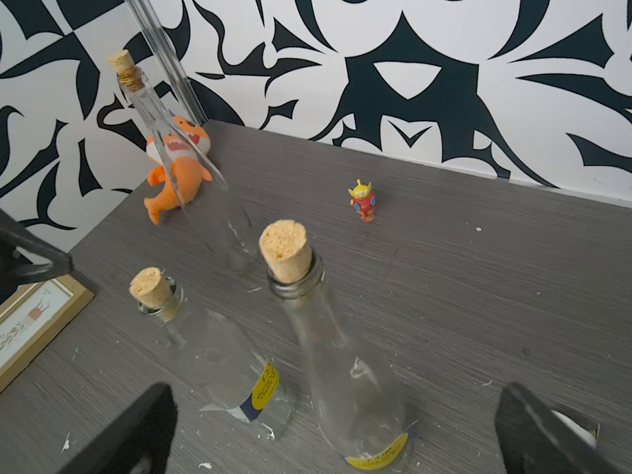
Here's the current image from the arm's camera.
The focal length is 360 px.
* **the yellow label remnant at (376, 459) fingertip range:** 0.248m
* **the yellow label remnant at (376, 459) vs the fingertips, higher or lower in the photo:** lower
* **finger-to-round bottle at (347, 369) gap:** 0.137m
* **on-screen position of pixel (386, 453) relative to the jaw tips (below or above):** below
